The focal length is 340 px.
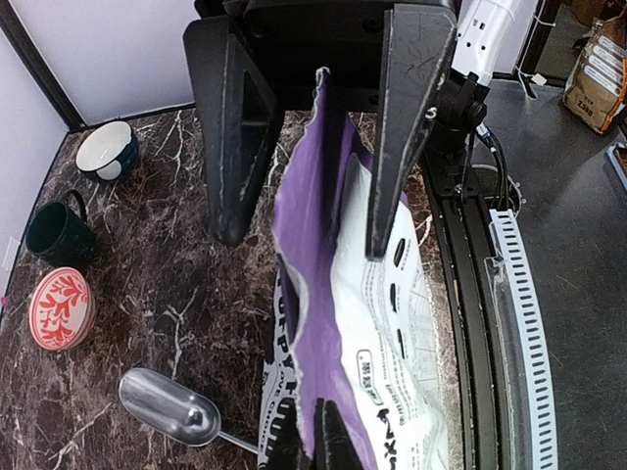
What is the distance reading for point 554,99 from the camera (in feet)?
1.757

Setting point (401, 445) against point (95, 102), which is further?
point (95, 102)

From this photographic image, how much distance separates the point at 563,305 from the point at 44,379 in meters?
0.734

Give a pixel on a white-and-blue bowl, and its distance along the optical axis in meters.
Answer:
(108, 150), 0.470 meters

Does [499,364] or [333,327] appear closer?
[333,327]

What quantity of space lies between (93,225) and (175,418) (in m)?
0.341

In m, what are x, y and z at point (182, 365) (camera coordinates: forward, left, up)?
(0.365, 0.147, -0.154)

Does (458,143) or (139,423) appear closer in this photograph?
(139,423)

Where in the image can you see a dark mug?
(59,235)

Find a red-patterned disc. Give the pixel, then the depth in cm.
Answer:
[61,308], 38.6 cm

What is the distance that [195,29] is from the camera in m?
0.098

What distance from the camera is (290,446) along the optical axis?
6.7 cm

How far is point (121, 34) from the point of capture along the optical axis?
492 millimetres

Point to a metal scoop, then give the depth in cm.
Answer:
(168, 404), 30.4 cm

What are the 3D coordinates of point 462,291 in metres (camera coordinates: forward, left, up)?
(0.379, -0.193, -0.067)

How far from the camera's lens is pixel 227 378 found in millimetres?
355

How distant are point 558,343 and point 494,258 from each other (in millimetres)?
146

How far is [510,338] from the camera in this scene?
13.46 inches

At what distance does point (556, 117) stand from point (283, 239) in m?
0.702

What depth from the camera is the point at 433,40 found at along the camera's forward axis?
83mm

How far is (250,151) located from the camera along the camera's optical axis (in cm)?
12.8
